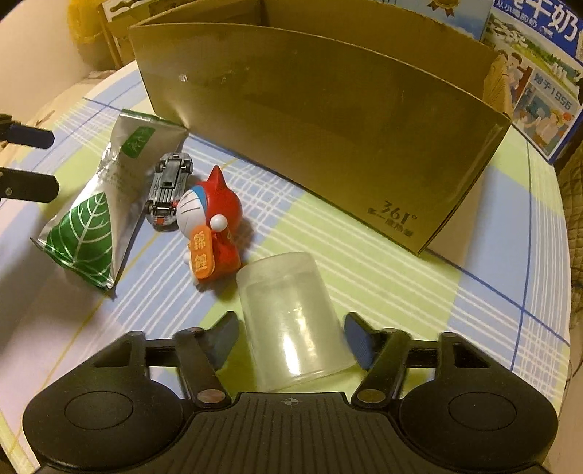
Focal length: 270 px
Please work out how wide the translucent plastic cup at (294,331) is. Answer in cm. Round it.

5

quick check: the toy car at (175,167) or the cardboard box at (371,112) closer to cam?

cardboard box

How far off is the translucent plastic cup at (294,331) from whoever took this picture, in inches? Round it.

5

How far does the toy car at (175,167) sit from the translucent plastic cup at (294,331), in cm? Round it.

17

